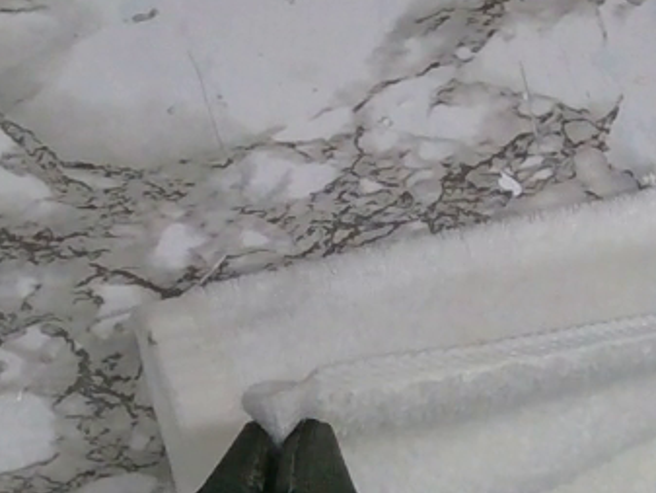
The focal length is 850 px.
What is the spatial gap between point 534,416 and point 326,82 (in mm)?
124

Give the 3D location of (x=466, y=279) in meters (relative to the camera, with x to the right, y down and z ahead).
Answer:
(0.043, 0.011, 0.267)

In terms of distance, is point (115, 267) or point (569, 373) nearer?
point (115, 267)

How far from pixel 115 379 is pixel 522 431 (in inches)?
4.93

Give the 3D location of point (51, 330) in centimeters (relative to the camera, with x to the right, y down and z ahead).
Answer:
(-7.6, 2.3, 23.1)

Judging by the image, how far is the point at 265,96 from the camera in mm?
267

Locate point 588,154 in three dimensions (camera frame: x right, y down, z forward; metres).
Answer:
(0.090, -0.031, 0.295)

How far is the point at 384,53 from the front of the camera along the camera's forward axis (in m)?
0.28

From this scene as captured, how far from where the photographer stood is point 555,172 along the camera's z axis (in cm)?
29.0

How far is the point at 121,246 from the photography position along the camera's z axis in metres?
0.24

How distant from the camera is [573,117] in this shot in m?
0.30

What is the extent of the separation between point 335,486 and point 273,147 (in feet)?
0.55

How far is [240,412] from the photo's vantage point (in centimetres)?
23.7

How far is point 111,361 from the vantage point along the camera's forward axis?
23.3cm

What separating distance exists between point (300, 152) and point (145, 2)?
0.07 meters

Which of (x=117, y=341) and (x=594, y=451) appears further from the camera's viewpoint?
(x=594, y=451)

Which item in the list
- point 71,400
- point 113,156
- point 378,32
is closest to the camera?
point 71,400

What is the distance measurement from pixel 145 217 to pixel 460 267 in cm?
9.8

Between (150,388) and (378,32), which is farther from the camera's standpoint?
(378,32)

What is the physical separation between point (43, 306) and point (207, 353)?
4.7cm

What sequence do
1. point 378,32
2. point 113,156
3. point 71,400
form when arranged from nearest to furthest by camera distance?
point 71,400 → point 113,156 → point 378,32

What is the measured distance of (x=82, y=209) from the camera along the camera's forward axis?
0.796 feet

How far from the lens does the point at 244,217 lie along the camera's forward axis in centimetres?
25.5
